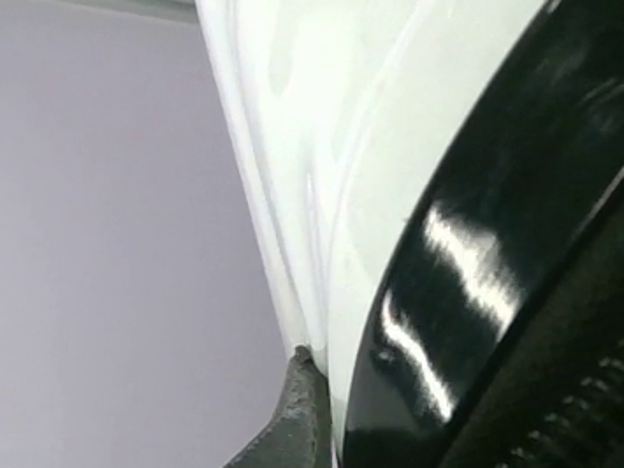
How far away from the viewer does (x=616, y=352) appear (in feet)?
0.210

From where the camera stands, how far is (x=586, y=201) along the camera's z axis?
0.198ft

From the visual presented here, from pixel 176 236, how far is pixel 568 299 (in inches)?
17.17

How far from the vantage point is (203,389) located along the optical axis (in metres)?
0.440

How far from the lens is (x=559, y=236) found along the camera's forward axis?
0.062m

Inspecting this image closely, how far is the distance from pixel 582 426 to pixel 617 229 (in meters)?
0.019

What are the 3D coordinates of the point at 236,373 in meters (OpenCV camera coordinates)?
(-0.043, 0.082, 0.446)

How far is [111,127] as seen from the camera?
1.707 ft

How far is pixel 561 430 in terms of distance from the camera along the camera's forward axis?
0.066m

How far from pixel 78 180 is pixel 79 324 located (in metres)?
0.099

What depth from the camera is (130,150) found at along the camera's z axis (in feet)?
1.685

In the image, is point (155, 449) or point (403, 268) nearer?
point (403, 268)

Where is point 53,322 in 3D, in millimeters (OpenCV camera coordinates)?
(-147, 52, 452)

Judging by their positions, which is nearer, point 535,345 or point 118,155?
point 535,345

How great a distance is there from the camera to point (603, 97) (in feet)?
0.200

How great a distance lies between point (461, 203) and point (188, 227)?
0.427m

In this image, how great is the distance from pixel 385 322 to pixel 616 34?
36mm

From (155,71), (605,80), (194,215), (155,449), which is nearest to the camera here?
(605,80)

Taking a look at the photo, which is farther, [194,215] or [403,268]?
[194,215]

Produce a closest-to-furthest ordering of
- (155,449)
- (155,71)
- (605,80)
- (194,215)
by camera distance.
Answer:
(605,80)
(155,449)
(194,215)
(155,71)

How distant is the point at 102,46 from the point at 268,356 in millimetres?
255

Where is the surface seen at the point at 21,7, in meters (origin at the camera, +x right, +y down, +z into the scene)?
(-0.201, -0.157, 0.561)

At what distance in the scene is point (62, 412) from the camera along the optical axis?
1.401 feet
